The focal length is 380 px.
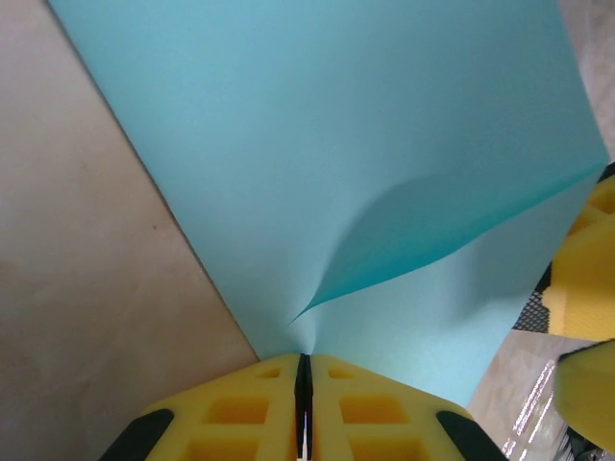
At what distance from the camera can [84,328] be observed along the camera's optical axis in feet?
0.209

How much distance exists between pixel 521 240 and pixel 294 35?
0.277ft

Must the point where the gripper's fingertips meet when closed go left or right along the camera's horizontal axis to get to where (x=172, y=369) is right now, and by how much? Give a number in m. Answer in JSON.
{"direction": "left", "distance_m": 0.026}

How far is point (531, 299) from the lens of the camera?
0.341 feet

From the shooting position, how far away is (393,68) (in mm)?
96

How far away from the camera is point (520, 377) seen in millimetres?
190

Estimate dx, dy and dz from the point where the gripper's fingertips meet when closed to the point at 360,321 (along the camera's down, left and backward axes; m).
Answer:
(-0.012, -0.015, -0.005)

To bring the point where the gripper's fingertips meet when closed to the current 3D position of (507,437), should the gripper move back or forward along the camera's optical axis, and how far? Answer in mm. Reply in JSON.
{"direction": "forward", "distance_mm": 100}

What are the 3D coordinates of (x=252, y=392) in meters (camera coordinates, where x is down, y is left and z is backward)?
(0.030, 0.009, -0.071)

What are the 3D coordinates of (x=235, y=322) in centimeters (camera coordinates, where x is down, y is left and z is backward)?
(1.9, 1.4, -8.2)

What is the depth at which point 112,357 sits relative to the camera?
0.221 ft

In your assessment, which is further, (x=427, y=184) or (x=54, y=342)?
(x=427, y=184)

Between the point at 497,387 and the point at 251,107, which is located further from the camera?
the point at 497,387

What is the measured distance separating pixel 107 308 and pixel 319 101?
0.060 m

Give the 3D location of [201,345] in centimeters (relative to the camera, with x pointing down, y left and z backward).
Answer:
(2.3, 2.1, -7.8)

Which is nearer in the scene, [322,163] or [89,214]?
[89,214]

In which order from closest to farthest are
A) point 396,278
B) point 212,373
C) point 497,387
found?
point 212,373 < point 396,278 < point 497,387

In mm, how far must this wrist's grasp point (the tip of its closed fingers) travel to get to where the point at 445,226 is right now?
57

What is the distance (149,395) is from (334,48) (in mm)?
82

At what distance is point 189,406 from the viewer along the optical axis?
0.213 feet

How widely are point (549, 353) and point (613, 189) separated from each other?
5.63 inches

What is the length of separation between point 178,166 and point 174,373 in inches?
1.60

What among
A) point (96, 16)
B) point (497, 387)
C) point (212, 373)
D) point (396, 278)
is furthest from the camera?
point (497, 387)

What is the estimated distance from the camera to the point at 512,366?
0.181m

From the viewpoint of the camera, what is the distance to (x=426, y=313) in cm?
10.9

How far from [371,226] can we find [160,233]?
5.1cm

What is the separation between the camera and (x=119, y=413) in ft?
0.228
